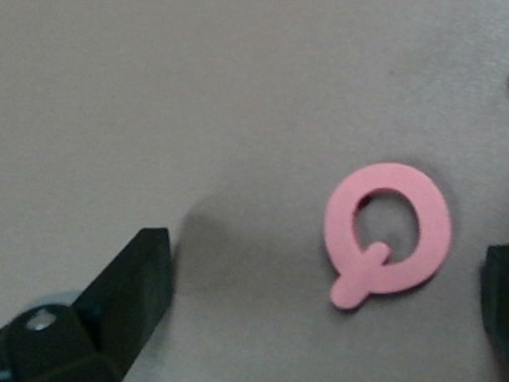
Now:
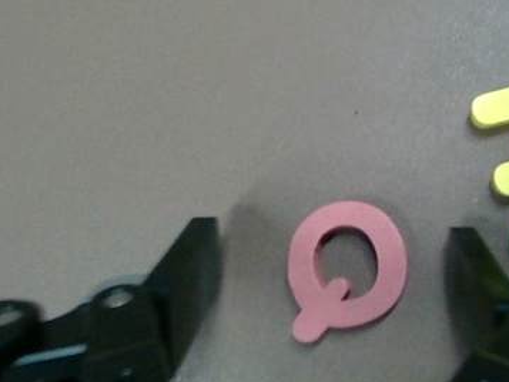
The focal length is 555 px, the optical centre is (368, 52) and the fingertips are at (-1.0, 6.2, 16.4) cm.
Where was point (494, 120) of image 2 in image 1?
out of view
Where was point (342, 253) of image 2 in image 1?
[381, 215]
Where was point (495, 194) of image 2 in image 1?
out of view
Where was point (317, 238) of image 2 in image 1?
[355, 201]
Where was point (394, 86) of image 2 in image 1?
[431, 45]
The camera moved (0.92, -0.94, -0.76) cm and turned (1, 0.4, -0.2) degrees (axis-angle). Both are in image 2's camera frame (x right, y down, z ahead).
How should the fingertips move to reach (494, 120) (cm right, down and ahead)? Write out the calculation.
In image 1: out of view, so can't triangulate
Depth ~ 15.5 cm
Right of the camera = (x - centre x) * depth / focal length = (494 - 368) * 15.5 / 555 = 3.5 cm
Down from the camera = (y - centre y) * depth / focal length = (120 - 52) * 15.5 / 555 = 1.9 cm
Offset = (right, down, depth) - fingertips = (3.5, 1.9, 15.5) - (-1.0, 6.2, 16.4) = (4.5, -4.3, -0.9) cm
Between the fingers? no
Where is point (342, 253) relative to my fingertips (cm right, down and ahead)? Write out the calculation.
In image 1: (381, 215)
Lens distortion: small
Without the rotation = (381, 215) rotated by (-1, -0.4, 0.2) degrees = (377, 226)
Shift in x = 377 - 342 = 35 px
Pixels from centre = 377 - 368 = 9 px
Depth = (focal length * move right - pixels from centre * move ahead) / shift = (555 * 0.92 - 9 * (-0.76)) / 35 = (510.6 - (-6.84)) / 35 = 517.44 / 35 = 14.8 cm
Right of the camera = (x - centre x) * depth / focal length = (342 - 368) * 14.8 / 555 = -0.7 cm
Down from the camera = (y - centre y) * depth / focal length = (253 - 52) * 14.8 / 555 = 5.4 cm
Offset = (right, down, depth) - fingertips = (-0.7, 5.4, 14.8) - (-1.0, 6.2, 16.4) = (0.3, -0.8, -1.6) cm
Between the fingers? yes
